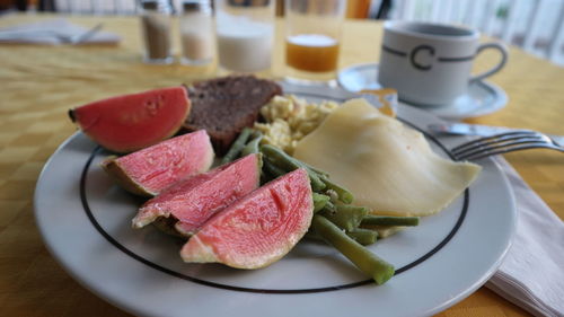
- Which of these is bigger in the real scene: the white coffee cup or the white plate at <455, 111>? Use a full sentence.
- Comparing the real dimensions of the white coffee cup and the white plate at <455, 111>, the bigger is the white plate.
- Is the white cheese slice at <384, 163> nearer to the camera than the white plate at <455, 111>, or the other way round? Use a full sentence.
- Of the white plate at <455, 111> and the white cheese slice at <384, 163>, the camera is closer to the white cheese slice.
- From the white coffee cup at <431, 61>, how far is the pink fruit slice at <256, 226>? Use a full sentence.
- Going straight from the white coffee cup at <431, 61> to the pink fruit slice at <256, 226> covers 21.8 cm.
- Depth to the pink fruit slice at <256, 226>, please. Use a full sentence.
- The depth of the pink fruit slice at <256, 226> is 21.6 cm.
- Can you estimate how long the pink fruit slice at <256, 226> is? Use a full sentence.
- Measured end to end, the pink fruit slice at <256, 226> is approximately 6.1 cm.
